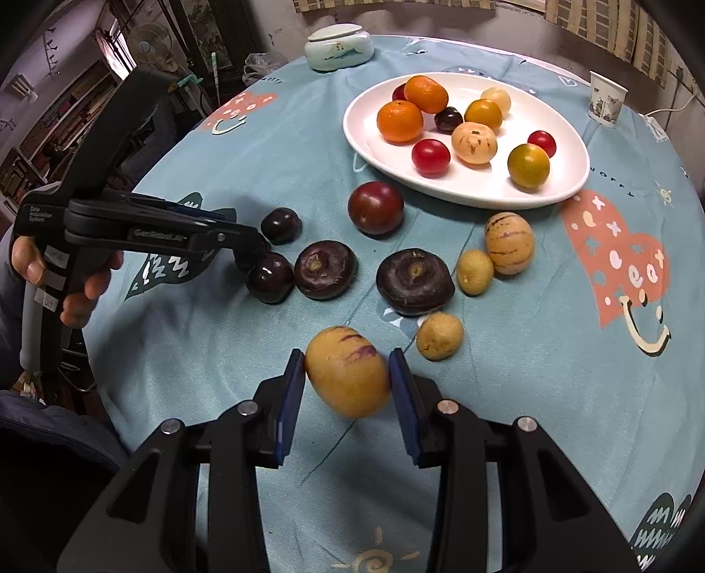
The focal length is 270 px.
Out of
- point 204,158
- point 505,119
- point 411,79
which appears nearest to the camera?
point 411,79

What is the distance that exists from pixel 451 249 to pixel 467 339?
6.5 cm

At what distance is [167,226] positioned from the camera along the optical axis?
11.3 centimetres

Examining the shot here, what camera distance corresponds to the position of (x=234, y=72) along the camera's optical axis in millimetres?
1097

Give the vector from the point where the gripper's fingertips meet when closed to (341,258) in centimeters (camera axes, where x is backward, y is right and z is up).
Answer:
(-5.0, -0.6, 5.6)

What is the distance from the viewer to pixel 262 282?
17.7cm

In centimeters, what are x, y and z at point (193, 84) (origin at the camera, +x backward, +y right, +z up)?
(-115.2, -100.2, 130.5)

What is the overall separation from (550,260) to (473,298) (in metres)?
0.075

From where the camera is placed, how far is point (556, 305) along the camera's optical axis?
0.149 metres

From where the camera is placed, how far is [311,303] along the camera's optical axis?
0.187 meters

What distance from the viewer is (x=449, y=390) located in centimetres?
14.5

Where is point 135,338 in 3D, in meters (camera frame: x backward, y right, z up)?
(-0.204, -0.212, -0.050)

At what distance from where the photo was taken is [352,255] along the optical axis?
0.603 feet

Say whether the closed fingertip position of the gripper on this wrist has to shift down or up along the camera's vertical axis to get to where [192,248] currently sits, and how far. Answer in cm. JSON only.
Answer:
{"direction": "up", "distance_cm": 5.8}

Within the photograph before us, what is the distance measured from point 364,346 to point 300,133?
0.944 feet

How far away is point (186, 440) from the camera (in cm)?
6.1

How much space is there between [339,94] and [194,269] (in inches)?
12.06

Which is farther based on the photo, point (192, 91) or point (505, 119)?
point (192, 91)

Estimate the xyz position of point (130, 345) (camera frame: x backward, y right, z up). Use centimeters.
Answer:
(-20.2, -21.9, -5.8)

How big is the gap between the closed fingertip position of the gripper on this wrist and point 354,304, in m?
0.058

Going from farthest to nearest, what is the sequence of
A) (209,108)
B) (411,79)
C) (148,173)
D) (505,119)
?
(209,108), (148,173), (505,119), (411,79)

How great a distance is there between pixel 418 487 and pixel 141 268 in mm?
341

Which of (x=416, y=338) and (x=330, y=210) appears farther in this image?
(x=330, y=210)

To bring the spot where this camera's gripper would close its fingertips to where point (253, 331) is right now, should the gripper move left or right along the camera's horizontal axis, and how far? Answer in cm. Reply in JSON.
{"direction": "left", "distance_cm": 7.0}

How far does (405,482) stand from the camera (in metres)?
0.124

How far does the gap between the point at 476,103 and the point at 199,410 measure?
1.209 feet
